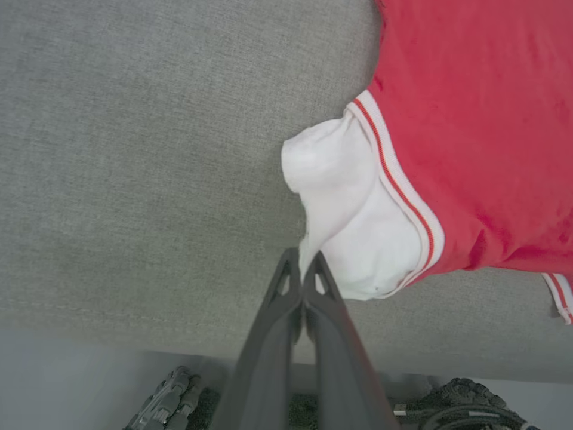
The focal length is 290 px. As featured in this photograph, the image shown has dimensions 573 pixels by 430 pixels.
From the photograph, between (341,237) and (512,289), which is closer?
(341,237)

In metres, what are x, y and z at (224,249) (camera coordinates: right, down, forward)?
(-0.037, 0.021, 0.180)

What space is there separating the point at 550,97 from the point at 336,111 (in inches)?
6.60

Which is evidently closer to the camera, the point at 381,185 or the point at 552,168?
the point at 381,185

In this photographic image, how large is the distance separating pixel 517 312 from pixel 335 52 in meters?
0.247

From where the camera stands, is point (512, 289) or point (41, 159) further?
point (512, 289)

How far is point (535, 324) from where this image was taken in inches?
9.14

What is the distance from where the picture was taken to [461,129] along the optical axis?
7.16 inches

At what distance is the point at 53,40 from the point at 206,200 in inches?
4.83

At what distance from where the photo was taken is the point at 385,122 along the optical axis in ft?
0.552

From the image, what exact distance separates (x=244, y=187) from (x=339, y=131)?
0.213 feet

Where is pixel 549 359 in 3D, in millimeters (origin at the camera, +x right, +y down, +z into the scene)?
(239, 133, 246)

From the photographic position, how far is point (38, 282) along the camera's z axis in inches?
6.59

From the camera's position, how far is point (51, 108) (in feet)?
0.532

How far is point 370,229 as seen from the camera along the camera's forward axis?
0.479ft

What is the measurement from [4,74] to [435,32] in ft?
0.846

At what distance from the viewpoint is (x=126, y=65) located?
16.8 centimetres

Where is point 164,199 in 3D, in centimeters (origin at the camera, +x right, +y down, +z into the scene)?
(-7.0, -0.9, 17.3)

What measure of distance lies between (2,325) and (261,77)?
20.6 cm

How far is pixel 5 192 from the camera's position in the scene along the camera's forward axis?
16.0cm

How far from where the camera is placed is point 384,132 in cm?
16.7
